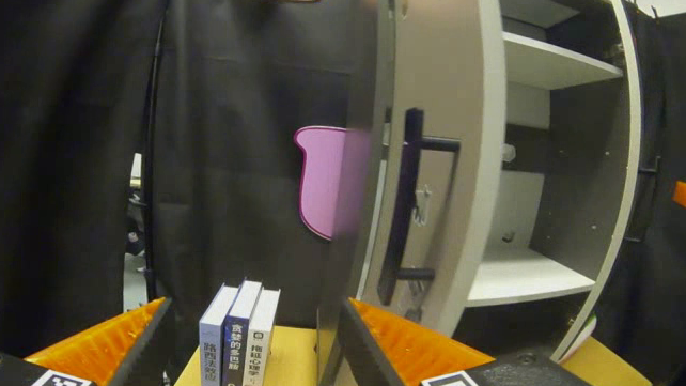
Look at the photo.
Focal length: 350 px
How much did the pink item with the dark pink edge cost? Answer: Can't tell from the photo.
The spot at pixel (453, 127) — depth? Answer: 21.8cm.
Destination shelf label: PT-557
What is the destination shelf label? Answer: PT-557
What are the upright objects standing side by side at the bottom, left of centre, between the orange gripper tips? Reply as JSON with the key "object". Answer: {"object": "books"}
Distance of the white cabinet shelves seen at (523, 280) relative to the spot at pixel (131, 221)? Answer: Looks like 85.1cm.
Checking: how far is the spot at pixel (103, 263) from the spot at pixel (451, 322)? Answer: About 68.4cm.
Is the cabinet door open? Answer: Yes, it is open.
